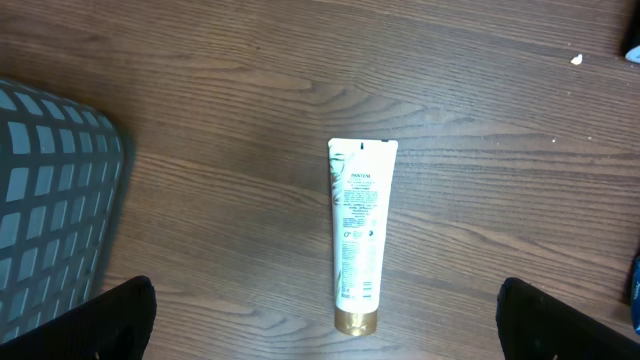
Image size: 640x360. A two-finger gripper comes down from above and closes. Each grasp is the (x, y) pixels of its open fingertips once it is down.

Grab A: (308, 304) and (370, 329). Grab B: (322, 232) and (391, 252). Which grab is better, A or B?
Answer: B

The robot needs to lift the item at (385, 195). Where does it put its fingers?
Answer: [[323, 229], [392, 237]]

